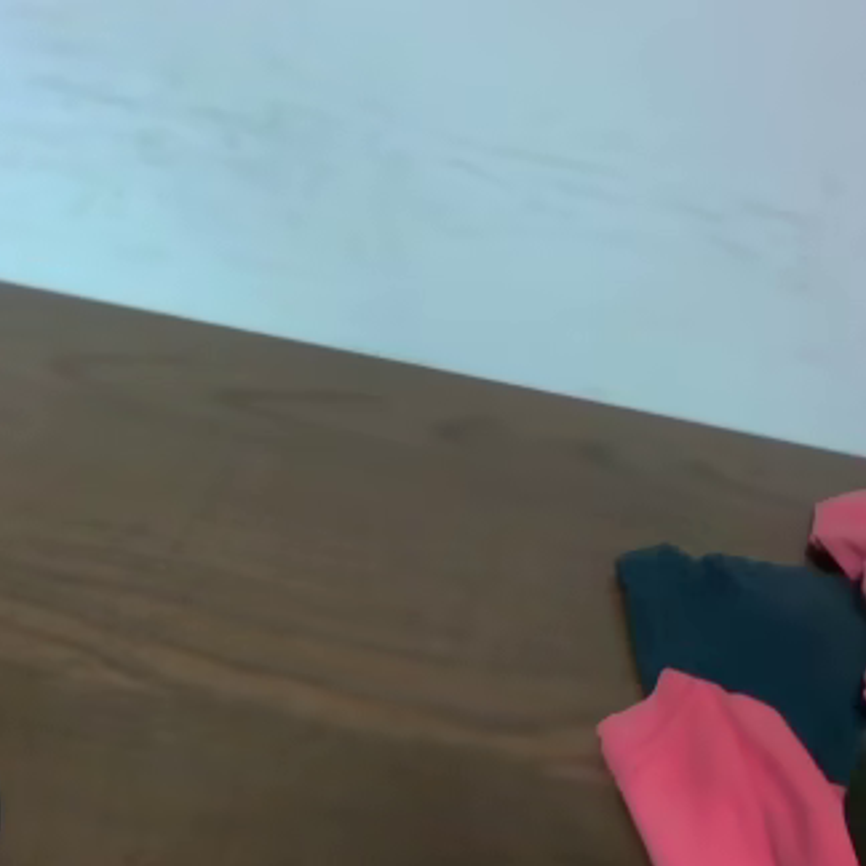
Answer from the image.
the black fabric at [757, 626] horizontal offset from tool tip = Right: 15 cm
